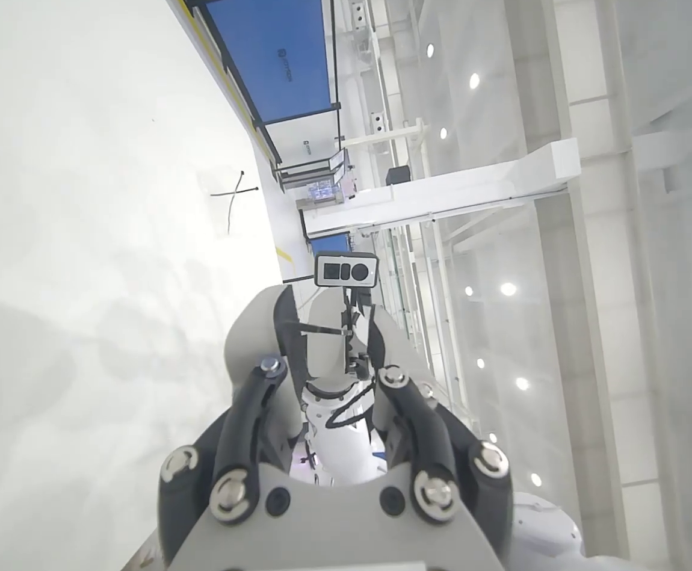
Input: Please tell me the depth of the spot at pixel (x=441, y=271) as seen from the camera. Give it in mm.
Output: Depth: 4582mm.
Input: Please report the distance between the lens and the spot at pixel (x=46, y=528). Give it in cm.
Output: The camera is 11.9cm from the spot at pixel (x=46, y=528).
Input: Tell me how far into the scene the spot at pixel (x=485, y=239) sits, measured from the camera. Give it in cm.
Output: Approximately 404.0cm.
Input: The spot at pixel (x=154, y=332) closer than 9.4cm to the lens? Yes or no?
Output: no
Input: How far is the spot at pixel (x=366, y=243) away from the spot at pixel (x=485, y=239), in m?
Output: My estimate is 1.742m.
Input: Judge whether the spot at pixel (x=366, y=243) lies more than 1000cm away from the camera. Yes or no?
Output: no
